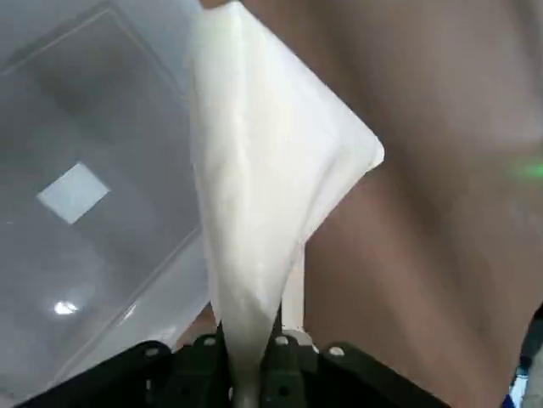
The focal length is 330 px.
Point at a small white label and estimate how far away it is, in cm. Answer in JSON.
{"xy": [74, 192], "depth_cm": 29.5}
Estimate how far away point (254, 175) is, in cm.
14.5
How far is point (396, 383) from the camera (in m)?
0.088
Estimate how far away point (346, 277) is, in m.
0.477
